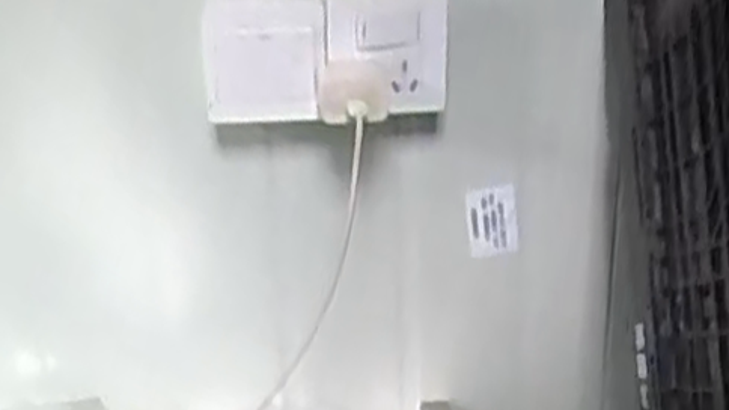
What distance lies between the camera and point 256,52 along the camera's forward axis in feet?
2.481

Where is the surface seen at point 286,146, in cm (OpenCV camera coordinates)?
(-5.7, -4.3, 81.3)

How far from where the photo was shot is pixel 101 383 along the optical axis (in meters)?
0.915

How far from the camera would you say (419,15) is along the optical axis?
0.759 meters

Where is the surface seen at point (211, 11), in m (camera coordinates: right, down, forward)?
(-0.103, -0.131, 0.745)

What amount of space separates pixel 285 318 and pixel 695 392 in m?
0.340

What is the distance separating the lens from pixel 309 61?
2.489 feet

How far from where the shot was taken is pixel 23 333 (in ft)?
2.962

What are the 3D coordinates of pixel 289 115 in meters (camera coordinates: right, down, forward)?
(-0.053, -0.064, 0.787)

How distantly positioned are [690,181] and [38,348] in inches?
21.25

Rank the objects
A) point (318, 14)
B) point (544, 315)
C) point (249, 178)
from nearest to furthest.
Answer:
1. point (318, 14)
2. point (249, 178)
3. point (544, 315)

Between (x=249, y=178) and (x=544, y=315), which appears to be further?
(x=544, y=315)

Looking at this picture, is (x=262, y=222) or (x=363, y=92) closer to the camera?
(x=363, y=92)

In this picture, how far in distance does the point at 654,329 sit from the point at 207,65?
35.4cm

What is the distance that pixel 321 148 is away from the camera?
806mm

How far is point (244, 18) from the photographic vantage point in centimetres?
74.0

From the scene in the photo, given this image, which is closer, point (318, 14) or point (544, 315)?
point (318, 14)

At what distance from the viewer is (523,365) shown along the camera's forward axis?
4.375 feet

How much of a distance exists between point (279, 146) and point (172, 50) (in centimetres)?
10.6

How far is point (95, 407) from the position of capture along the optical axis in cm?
91.9

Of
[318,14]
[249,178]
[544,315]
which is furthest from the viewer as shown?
[544,315]

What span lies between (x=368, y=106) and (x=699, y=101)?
20.9 centimetres

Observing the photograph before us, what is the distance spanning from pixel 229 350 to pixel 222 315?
0.033 meters
